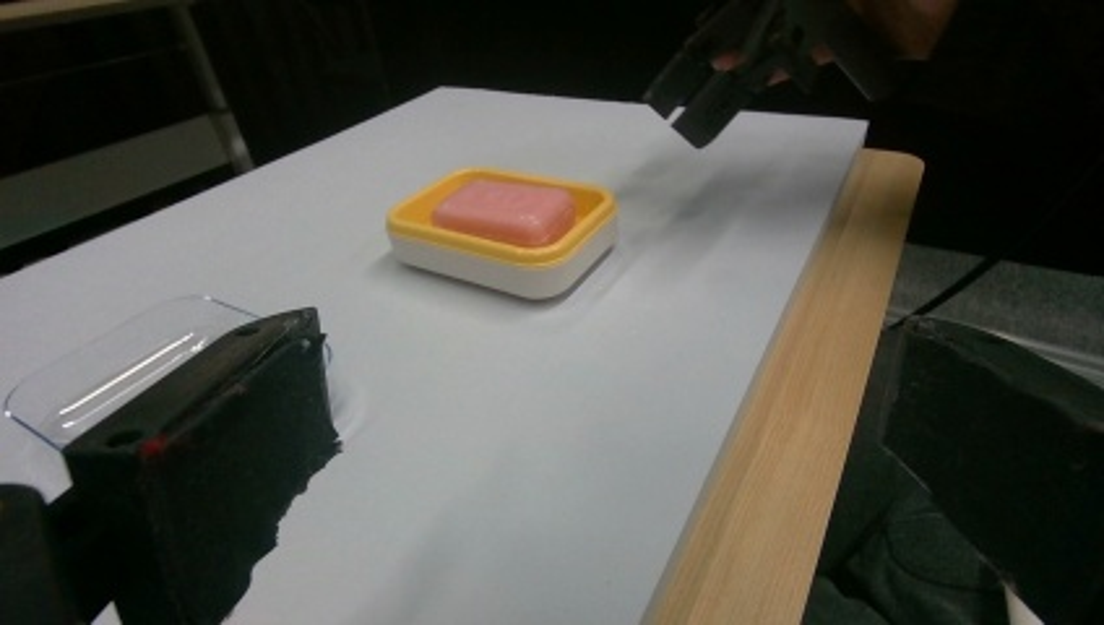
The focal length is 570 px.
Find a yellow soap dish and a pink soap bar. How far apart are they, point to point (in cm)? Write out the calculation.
Yellow soap dish: at (529, 272), depth ≈ 30.6 cm
Pink soap bar: at (516, 214), depth ≈ 32.4 cm
Gap in the image plane ≈ 3.5 cm
Depth gap = 32.4 - 30.6 = 1.8 cm
Distance = sqrt(gap in the image plane^2 + depth gap^2) = sqrt(3.5^2 + 1.8^2) = 3.9 cm
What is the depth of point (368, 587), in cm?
19.4
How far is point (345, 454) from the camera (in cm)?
24.4
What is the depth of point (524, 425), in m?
0.249
